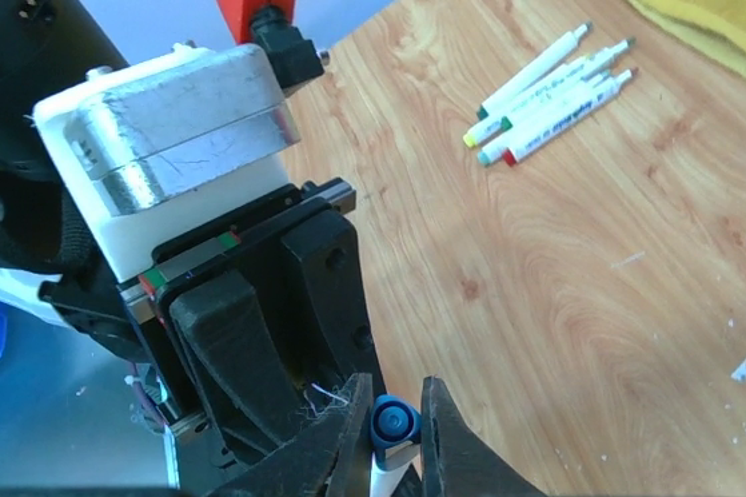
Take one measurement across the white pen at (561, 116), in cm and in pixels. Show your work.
True size ≈ 10.2 cm
Edge pixels: (503, 155), (632, 69)
Size in the image = √((632 − 503)² + (155 − 69)²) = 155 px
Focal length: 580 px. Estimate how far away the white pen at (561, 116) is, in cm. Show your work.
Depth = focal length × true size / size in the image = 580 × 10.2 / 155 = 38.2 cm
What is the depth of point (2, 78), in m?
0.16
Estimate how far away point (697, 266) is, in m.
0.33
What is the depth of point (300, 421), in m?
0.19
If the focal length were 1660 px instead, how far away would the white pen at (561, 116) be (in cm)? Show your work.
Depth = focal length × true size / size in the image = 1660 × 10.2 / 155 = 109.2 cm
